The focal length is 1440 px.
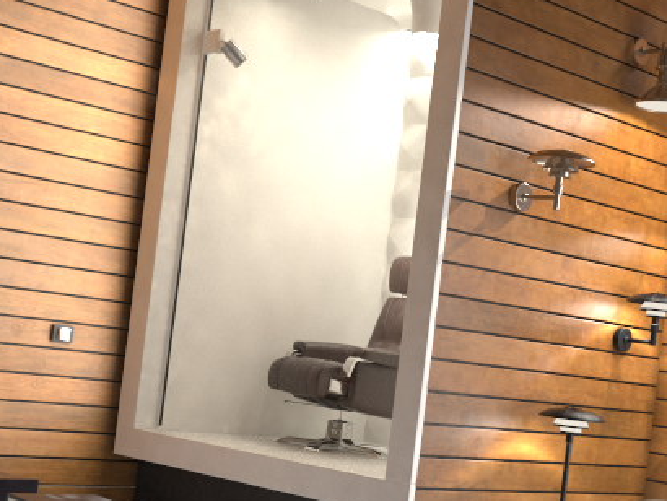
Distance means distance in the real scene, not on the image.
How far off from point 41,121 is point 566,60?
2.50 m

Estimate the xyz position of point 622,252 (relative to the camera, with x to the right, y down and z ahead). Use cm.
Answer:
(136, 1, 681)

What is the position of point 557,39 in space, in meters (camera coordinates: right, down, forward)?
(0.98, -0.92, 6.39)

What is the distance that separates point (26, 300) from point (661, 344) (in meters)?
3.10

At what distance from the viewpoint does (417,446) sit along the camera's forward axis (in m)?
5.84

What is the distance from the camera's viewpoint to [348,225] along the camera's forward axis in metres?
8.16

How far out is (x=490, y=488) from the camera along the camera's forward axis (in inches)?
244

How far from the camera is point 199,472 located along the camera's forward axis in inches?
266

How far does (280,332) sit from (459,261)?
205 cm

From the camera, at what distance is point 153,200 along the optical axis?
728 cm

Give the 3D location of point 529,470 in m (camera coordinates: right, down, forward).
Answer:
(0.87, 0.98, 6.37)

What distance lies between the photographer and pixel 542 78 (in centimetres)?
633

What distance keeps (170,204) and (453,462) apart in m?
2.15

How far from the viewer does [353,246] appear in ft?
26.9

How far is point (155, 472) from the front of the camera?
729 centimetres

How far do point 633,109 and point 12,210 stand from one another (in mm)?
2971

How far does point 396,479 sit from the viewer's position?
232 inches

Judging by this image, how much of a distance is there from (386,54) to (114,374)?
2481 mm
